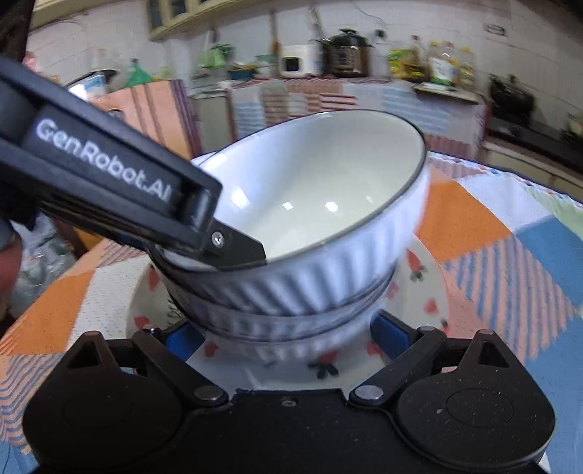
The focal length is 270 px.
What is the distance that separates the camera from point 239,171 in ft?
0.474

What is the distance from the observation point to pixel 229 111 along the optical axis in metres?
1.462

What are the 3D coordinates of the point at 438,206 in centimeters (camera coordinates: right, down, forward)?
(18.5, -5.6, 29.4)

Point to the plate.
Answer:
(426, 291)

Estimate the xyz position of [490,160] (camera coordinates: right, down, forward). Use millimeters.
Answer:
(849, -385, 853)

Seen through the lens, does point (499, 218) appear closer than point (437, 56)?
Yes

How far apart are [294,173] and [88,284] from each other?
0.947 ft

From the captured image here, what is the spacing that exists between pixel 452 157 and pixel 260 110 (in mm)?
1232

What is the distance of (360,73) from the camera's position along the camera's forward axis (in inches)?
45.75

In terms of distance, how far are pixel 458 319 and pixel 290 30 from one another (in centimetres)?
183.9

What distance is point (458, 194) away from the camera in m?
0.309

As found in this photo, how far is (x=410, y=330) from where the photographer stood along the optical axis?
0.094 m

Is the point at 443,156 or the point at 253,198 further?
the point at 443,156

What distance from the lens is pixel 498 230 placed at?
246 millimetres

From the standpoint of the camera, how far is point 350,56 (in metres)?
1.086

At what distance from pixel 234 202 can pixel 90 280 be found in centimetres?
26.1

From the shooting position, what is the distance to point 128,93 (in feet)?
1.446
